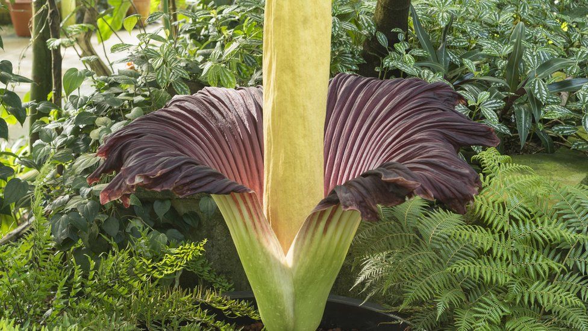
how far is it the spot at 502,244 to the black plastic pot located at 338,315 Answer: About 0.50 m
Quick one: depth of the broad green leaf located at 515,56? Answer: About 3.23 m
Could you check which is nearer to the camera, the spot at 502,244 or the spot at 193,205? Answer: The spot at 502,244
